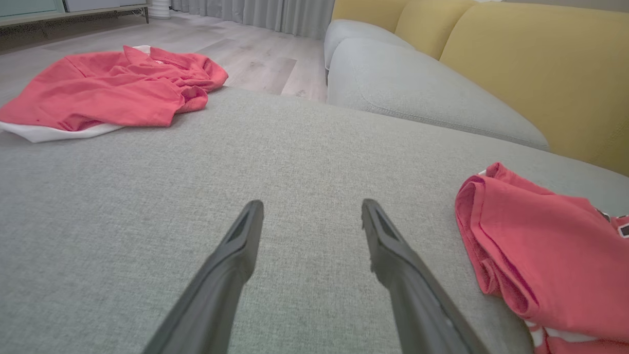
Give me the range from the camera to point (318, 6). Roughly is fine. Say it as you would aloud.

three thousand one hundred eighty-six millimetres

Range to point (467, 149)? Roughly is fine. Say it as you would aloud.

three hundred fifty-one millimetres

For this image, determine the depth of point (536, 314). Roughly is fine. Say it as you would aloud.

one hundred forty-one millimetres

I need to know which is nearer the camera, point (37, 193) or point (405, 28).

point (37, 193)

Could you tell me how far apart point (407, 175) and point (405, 28) really are? Roughly is fine. Say it as you would aloud.

two thousand three hundred eighty millimetres

Using depth, how far is point (579, 124) from point (467, 149)? Roughly is fine. Say it as you would aloud.

five hundred sixty-three millimetres

